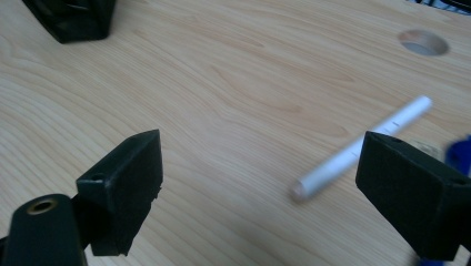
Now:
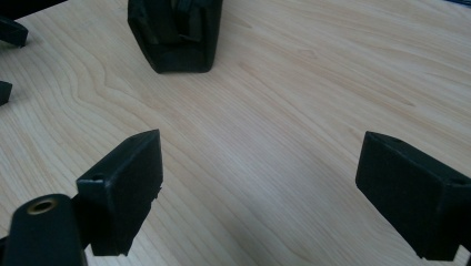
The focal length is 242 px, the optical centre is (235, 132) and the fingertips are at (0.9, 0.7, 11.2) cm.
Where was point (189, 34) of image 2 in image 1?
[78, 4]
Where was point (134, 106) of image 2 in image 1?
[39, 70]
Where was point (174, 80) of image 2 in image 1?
[77, 48]
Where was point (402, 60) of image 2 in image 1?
[263, 17]
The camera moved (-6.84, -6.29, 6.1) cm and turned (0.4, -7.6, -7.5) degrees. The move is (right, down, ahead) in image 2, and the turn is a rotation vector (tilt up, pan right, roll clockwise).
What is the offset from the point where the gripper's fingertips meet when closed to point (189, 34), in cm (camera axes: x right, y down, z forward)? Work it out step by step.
Match in image 1: (78, 4)
Lens distortion: small
Corrected for the turn = (78, 4) rotated by (-0.4, 7.6, 7.5) degrees = (137, -1)
Shift in x = 137 − 189 = -52 px
Pixels from centre = 137 − 235 = -98 px
Depth = (focal length × move right − pixels from centre × move ahead) ÷ shift = (242 × (-6.84) − (-98) × 6.1) ÷ (-52) = (-1655.28 − (-597.8)) ÷ (-52) = -1057.48 ÷ (-52) = 20.3 cm
Right of the camera = (x − centre x) × depth ÷ focal length = (189 − 235) × 20.3 ÷ 242 = -3.9 cm
Down from the camera = (y − centre y) × depth ÷ focal length = (34 − 132) × 20.3 ÷ 242 = -8.2 cm
Offset = (right, down, depth) − fingertips = (-3.9, -8.2, 20.3) − (0.9, 0.7, 11.2) = (-4.8, -8.9, 9.1) cm
Is that point where the fingertips would close? no
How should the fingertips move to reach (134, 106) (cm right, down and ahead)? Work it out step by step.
Match in image 1: (39, 70)
Lens distortion: small
Corrected for the turn = (39, 70) rotated by (-0.4, 7.6, 7.5) degrees = (96, 56)
Shift in y = 56 − 106 = -50 px
Pixels from centre = 56 − 132 = -76 px
Depth = (focal length × move down − pixels from centre × move ahead) ÷ shift = (242 × (-6.29) − (-76) × 6.1) ÷ (-50) = (-1522.18 − (-463.6)) ÷ (-50) = -1058.58 ÷ (-50) = 21.2 cm
Right of the camera = (x − centre x) × depth ÷ focal length = (134 − 235) × 21.2 ÷ 242 = -8.8 cm
Down from the camera = (y − centre y) × depth ÷ focal length = (106 − 132) × 21.2 ÷ 242 = -2.3 cm
Offset = (right, down, depth) − fingertips = (-8.8, -2.3, 21.2) − (0.9, 0.7, 11.2) = (-9.7, -3.0, 10.0) cm
Is that point where the fingertips would close? no
